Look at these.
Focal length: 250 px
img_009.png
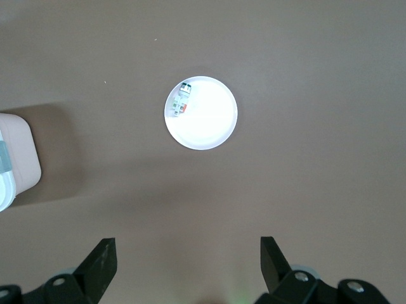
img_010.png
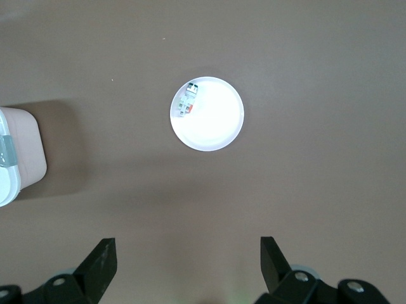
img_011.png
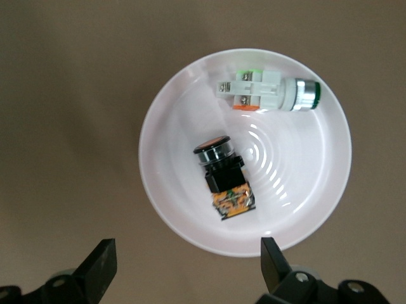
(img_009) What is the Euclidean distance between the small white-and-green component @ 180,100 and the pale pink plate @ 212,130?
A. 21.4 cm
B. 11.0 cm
B
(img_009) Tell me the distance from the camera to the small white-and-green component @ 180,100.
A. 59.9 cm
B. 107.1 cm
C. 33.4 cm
A
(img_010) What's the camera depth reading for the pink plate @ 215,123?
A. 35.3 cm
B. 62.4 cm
B
